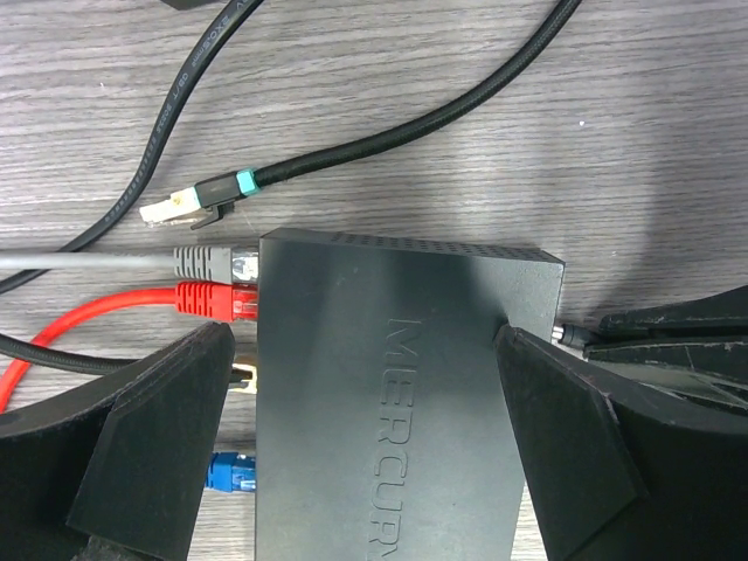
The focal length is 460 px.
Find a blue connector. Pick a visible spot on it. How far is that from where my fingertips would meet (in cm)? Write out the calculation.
Where the fingertips would meet: pixel (364, 339), depth ≈ 14.9 cm
Blue connector: pixel (231, 472), depth ≈ 17.8 cm
Forward = object depth - fingertip depth = 17.8 - 14.9 = 2.9 cm
Right of the fingertips ≈ -5.3 cm
Down from the fingertips ≈ 5.6 cm
Distance = √(forward² + right² + down²) = √(2.9² + (-5.3)² + 5.6²) = 8.2 cm
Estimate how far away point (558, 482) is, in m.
0.104
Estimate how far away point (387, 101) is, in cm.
15.9
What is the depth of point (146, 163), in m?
0.156
